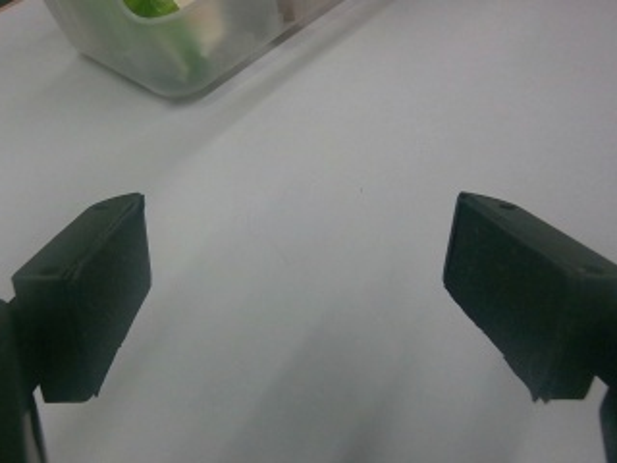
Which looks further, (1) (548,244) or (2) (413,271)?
(2) (413,271)

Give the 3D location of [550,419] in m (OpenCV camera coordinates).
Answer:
(0.069, 0.054, 0.127)

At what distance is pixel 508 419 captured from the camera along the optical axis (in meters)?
0.13

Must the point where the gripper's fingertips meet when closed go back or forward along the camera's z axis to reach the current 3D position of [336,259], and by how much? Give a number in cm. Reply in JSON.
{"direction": "forward", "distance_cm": 5.7}

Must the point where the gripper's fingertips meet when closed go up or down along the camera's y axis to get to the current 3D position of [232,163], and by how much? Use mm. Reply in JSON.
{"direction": "up", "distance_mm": 29}

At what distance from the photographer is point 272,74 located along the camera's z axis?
24.7 cm

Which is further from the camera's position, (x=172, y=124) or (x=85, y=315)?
(x=172, y=124)

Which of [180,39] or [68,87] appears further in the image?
[68,87]

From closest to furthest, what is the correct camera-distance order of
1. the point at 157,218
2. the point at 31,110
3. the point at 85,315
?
1. the point at 85,315
2. the point at 157,218
3. the point at 31,110

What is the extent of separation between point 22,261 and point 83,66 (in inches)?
6.34

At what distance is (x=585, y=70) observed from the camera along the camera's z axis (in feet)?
0.76

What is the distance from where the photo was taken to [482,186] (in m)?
0.18

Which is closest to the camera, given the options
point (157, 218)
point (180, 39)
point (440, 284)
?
point (440, 284)

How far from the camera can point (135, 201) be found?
0.312 feet

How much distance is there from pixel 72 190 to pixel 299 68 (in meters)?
0.14

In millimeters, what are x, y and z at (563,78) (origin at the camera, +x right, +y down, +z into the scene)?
(131, -79, 227)

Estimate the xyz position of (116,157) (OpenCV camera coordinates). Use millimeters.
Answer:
(-100, -39, 210)

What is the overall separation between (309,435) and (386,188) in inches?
4.15

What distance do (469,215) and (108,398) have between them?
125 mm

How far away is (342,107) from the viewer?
0.22m

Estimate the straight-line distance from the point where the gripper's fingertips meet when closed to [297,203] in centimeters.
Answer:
7.6

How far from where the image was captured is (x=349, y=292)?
0.15 meters

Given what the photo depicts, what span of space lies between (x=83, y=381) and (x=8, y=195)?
0.567 feet

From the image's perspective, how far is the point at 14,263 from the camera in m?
0.17

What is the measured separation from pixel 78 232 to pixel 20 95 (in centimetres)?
23.9

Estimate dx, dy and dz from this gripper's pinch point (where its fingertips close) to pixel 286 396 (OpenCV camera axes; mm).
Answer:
(-2, 57, 25)

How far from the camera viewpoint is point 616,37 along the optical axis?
24.6cm
